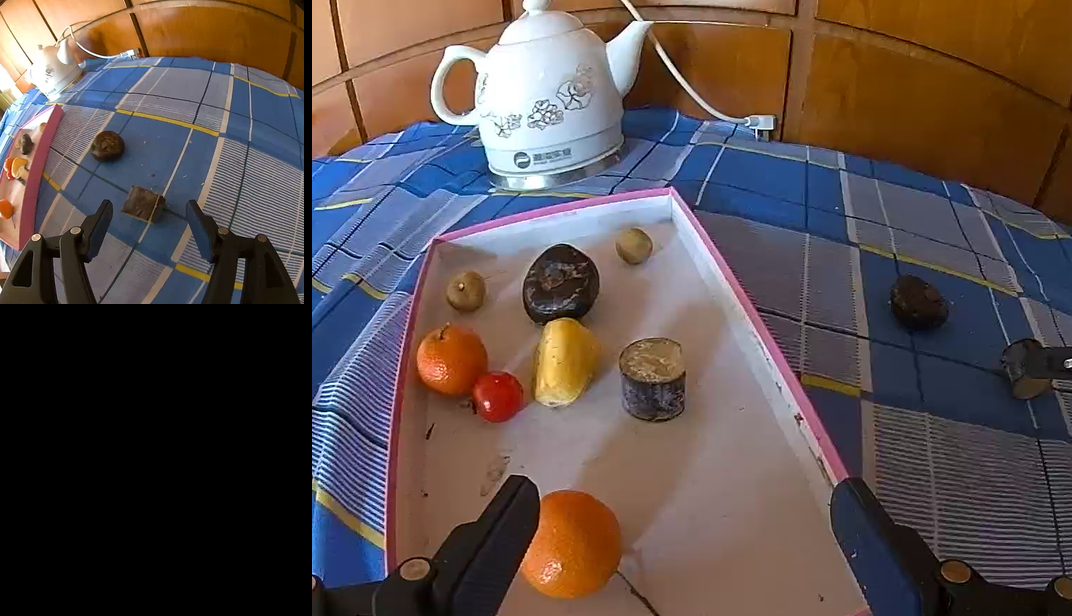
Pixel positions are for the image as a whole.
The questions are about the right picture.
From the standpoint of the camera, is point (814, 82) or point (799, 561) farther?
point (814, 82)

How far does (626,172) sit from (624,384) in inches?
10.90

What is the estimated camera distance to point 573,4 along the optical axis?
1.451ft

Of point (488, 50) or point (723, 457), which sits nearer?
point (723, 457)

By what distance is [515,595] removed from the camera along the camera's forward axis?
13.6 cm

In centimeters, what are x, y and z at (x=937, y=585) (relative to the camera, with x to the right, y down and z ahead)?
(4.8, 5.1, 6.0)

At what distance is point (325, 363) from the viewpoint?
8.70 inches

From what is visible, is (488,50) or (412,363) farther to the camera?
(488,50)

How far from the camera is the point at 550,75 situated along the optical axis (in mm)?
331

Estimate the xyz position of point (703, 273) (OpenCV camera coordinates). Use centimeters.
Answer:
(0.7, -2.2, 28.0)

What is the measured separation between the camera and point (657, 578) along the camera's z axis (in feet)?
0.483

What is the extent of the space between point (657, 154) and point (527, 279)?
26.3cm

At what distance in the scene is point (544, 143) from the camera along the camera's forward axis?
14.38 inches

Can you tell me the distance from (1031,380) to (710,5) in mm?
499

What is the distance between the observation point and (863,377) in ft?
0.769

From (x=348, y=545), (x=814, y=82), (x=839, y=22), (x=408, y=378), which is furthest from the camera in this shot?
(x=814, y=82)

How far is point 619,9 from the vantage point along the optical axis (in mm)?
446

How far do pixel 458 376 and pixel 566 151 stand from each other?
0.857 feet

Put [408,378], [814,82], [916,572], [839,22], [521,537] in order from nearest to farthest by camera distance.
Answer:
1. [916,572]
2. [521,537]
3. [408,378]
4. [839,22]
5. [814,82]

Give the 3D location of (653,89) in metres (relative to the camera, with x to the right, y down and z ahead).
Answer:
(-0.048, -0.290, 0.515)

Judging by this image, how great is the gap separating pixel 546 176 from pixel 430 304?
193 millimetres

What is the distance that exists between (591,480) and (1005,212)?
0.549 meters

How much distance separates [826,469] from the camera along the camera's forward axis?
16.4cm
